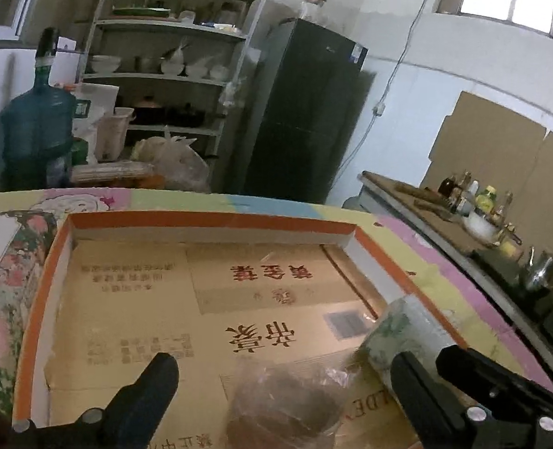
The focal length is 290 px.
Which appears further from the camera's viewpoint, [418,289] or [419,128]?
[419,128]

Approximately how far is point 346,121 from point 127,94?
1.55m

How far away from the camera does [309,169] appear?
6.813 ft

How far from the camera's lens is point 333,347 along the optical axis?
0.621ft

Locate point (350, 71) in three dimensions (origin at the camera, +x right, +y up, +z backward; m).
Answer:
(0.477, 1.066, -1.691)

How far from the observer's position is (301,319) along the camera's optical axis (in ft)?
0.68

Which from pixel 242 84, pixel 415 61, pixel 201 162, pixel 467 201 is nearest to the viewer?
pixel 201 162

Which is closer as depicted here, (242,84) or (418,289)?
(418,289)

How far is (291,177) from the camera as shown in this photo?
204.6cm

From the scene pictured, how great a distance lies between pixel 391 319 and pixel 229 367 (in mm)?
111

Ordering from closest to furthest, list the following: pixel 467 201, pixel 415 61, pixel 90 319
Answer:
pixel 90 319 < pixel 467 201 < pixel 415 61

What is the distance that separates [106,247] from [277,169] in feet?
5.89

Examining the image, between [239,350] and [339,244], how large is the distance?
7.63 inches

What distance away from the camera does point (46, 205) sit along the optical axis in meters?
0.25

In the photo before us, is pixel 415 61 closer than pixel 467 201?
No

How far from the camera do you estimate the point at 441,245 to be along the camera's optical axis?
2.644 ft

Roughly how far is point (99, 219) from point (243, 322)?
0.475 feet

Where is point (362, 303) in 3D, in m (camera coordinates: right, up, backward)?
(0.080, -0.071, -0.246)

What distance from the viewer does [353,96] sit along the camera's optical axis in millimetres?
1888

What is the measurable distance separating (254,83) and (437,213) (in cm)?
155.7

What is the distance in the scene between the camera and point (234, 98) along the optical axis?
181.5 centimetres

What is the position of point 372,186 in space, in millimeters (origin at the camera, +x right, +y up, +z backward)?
(390, 167, -1115)

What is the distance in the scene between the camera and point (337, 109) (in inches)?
73.24
